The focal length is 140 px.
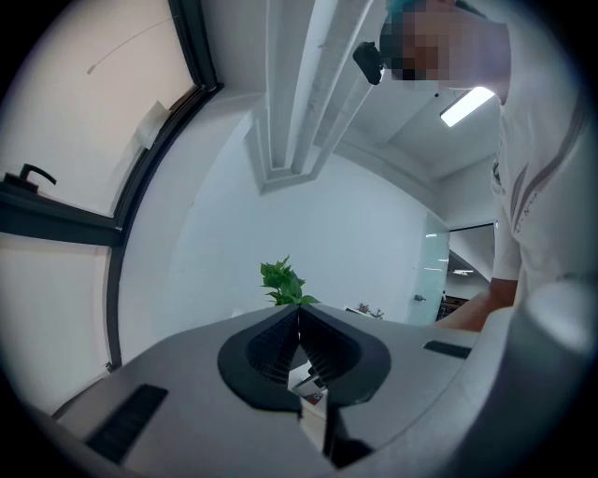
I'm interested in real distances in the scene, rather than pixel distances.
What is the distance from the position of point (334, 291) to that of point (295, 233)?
0.759 m

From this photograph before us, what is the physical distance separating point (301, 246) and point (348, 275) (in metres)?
0.628

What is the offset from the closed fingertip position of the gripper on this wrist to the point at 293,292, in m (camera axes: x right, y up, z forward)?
(-0.029, -0.155, 0.405)

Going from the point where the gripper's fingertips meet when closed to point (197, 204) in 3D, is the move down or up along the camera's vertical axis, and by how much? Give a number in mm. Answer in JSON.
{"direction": "up", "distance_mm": 177}

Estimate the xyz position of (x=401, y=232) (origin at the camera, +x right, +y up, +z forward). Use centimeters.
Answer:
(143.5, 7.2, 173.7)

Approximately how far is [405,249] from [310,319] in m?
2.218

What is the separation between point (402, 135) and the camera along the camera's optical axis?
1.788 m

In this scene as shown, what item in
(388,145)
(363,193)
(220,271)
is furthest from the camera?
(388,145)

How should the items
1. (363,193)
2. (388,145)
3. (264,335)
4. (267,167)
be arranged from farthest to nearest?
1. (388,145)
2. (363,193)
3. (267,167)
4. (264,335)

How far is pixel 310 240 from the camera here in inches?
58.93

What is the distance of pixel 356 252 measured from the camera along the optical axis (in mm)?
1571

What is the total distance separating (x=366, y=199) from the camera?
169.7 cm

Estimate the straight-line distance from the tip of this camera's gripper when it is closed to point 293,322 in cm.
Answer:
2.1

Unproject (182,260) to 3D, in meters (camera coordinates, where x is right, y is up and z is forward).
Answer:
(-0.458, -0.087, 0.459)

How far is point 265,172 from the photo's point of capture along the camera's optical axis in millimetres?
1385

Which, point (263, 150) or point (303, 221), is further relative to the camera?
point (303, 221)

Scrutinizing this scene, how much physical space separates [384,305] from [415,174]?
2433 mm

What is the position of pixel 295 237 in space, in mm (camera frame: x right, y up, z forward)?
(-38, 4, 1474)

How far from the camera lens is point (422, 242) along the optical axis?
1.806m

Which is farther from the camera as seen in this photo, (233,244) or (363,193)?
(363,193)

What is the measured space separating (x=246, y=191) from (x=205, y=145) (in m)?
0.562

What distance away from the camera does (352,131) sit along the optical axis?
1.974 m

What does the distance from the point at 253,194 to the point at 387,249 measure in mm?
1710

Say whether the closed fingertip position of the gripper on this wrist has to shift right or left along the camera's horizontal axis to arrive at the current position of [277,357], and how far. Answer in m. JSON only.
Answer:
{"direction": "left", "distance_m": 0.022}

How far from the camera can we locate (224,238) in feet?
2.822

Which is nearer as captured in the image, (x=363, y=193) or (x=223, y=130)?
(x=223, y=130)

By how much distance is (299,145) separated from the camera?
1.146m
